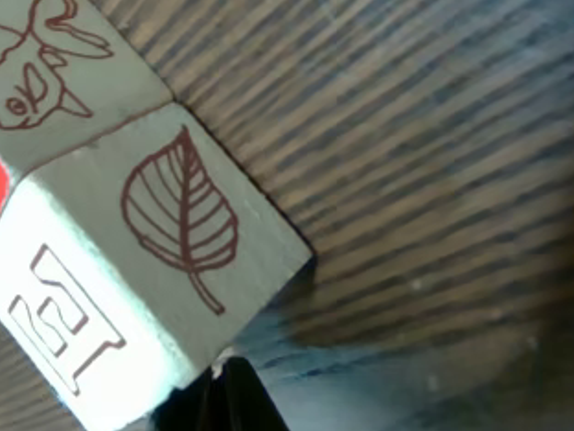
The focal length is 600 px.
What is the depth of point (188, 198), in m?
0.08
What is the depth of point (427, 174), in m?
0.07
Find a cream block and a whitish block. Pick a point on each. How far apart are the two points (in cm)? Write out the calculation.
Cream block: pixel (4, 74), depth ≈ 8.1 cm
Whitish block: pixel (142, 253), depth ≈ 7.5 cm
Gap across the image ≈ 3.0 cm
Depth gap = 8.1 - 7.5 = 0.6 cm
Straight-line distance = √(gap across the image² + depth gap²) = √(3.0² + 0.6²) = 3.1 cm
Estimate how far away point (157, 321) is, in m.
0.07
